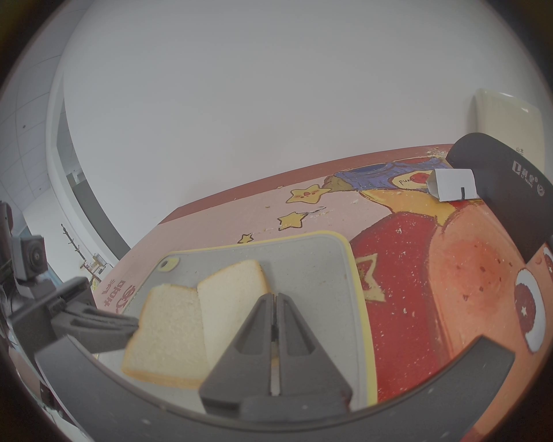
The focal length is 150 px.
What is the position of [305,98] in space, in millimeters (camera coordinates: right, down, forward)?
(61, -257, 254)

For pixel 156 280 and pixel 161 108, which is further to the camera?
pixel 161 108

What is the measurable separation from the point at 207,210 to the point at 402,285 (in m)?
0.348

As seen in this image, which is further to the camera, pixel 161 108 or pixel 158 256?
pixel 161 108

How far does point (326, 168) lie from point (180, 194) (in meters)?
0.470

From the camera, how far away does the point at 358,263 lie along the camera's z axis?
0.095 meters

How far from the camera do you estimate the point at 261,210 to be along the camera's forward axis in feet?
0.727

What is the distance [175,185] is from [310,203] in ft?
1.550

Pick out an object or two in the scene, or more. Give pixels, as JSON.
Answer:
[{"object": "knife", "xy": [507, 189]}, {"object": "white label", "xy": [454, 184]}]

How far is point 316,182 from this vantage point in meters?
0.244

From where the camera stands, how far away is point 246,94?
0.872 ft

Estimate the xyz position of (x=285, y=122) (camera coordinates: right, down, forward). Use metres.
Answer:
(0.020, -0.218, 0.292)

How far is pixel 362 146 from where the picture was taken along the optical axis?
0.936 feet

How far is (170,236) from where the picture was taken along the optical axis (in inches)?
10.74

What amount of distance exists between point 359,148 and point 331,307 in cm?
34.2

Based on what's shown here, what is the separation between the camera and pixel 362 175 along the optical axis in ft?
0.684

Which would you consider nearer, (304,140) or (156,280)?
(156,280)

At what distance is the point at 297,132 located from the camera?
0.984ft
